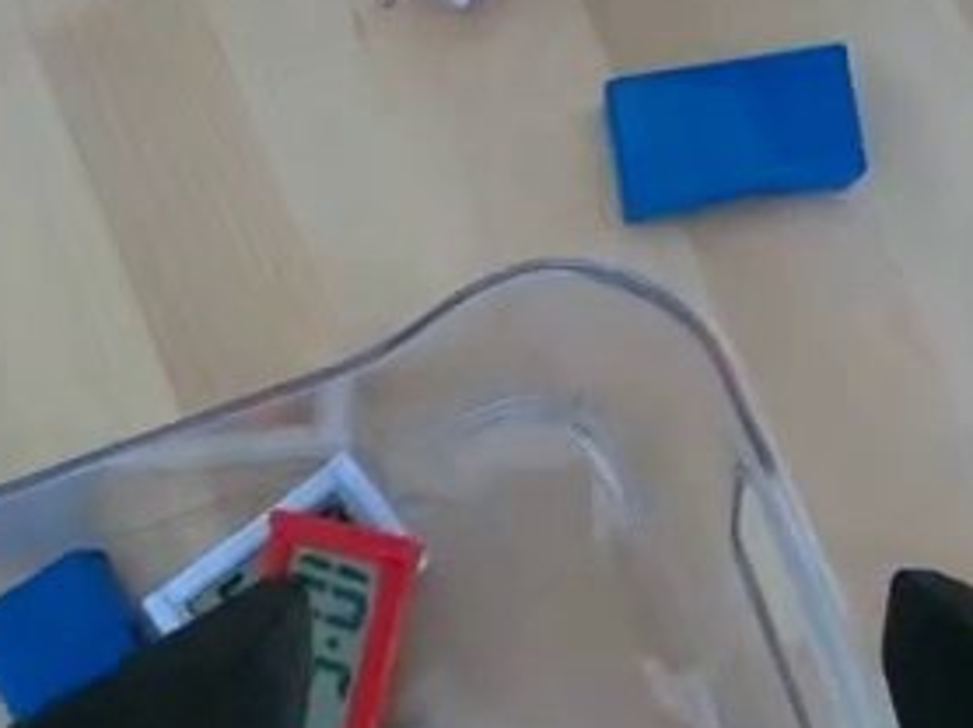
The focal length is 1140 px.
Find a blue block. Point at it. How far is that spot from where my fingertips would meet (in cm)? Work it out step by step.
Where the fingertips would meet: pixel (616, 627), depth ≈ 10.9 cm
Blue block: pixel (733, 127), depth ≈ 29.0 cm
Forward = object depth - fingertip depth = 29.0 - 10.9 = 18.1 cm
Right of the fingertips ≈ 4.8 cm
Down from the fingertips ≈ -9.7 cm
Straight-line distance = √(forward² + right² + down²) = √(18.1² + 4.8² + (-9.7)²) = 21.1 cm
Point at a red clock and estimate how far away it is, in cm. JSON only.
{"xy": [351, 561], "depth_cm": 26.3}
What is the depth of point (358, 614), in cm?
26.1
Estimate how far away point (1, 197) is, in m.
0.31
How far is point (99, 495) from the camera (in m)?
0.30
